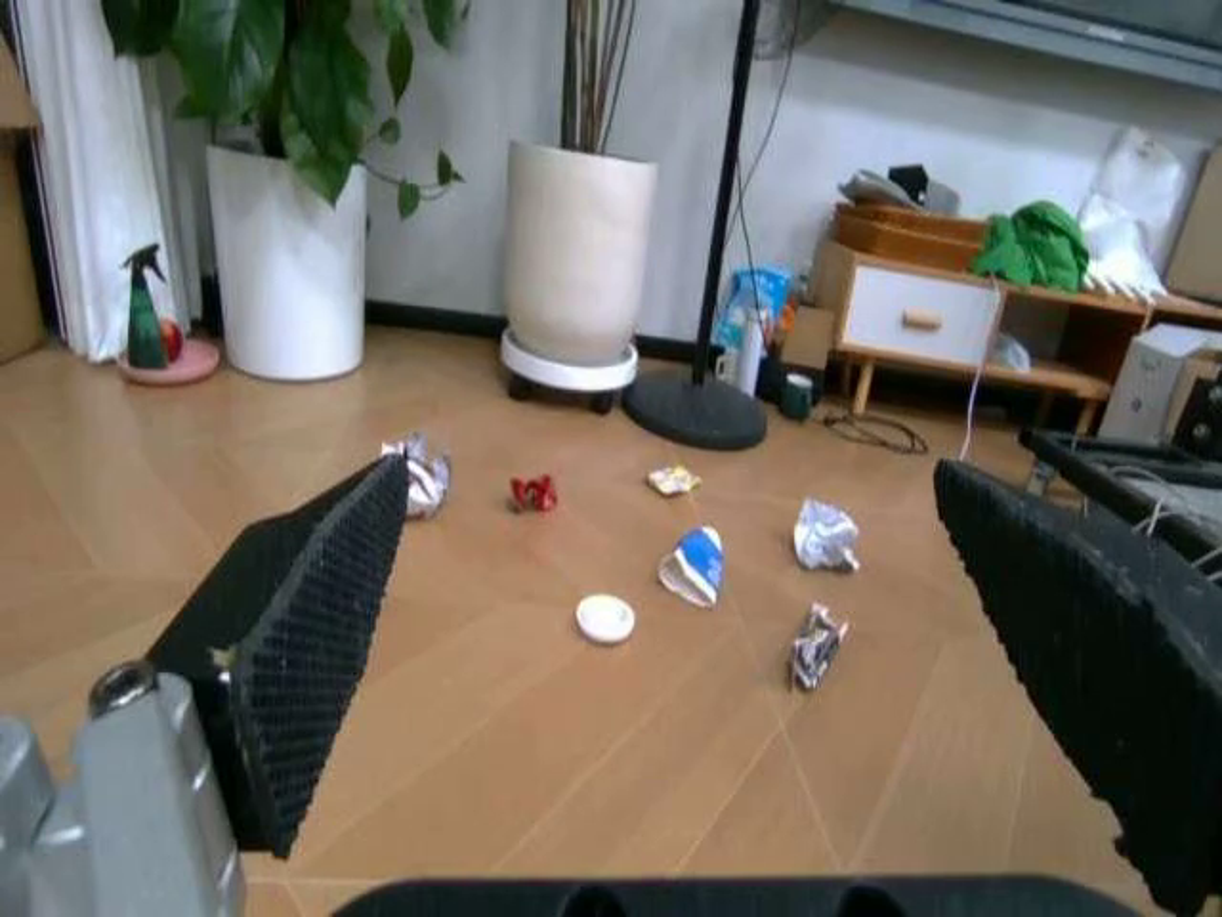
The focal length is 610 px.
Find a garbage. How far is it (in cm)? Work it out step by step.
Pixel: (825, 533)
Endpoints: (795, 534), (856, 534)
Size in the image = 856 − 795 = 61 px
True size ≈ 11.9 cm
Distance from the camera = focal length × true size / size in the image = 610 × 11.9 / 61 = 119.0 cm
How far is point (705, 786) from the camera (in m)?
0.777
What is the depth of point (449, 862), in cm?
64.7
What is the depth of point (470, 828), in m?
0.685
